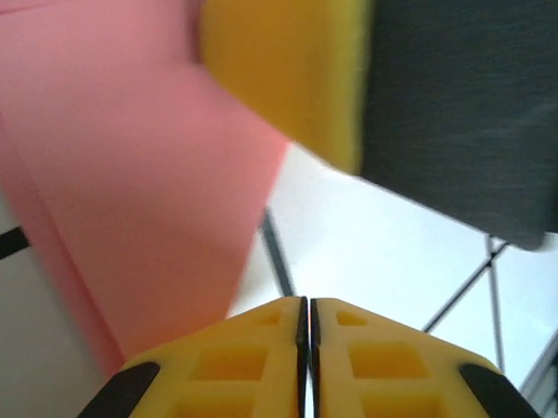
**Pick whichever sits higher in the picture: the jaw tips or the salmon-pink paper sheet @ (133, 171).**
In the picture, the salmon-pink paper sheet @ (133, 171) appears higher than the jaw tips.

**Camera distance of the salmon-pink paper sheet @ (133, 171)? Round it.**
3 inches from the camera.

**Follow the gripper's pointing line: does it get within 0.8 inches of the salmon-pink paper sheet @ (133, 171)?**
no

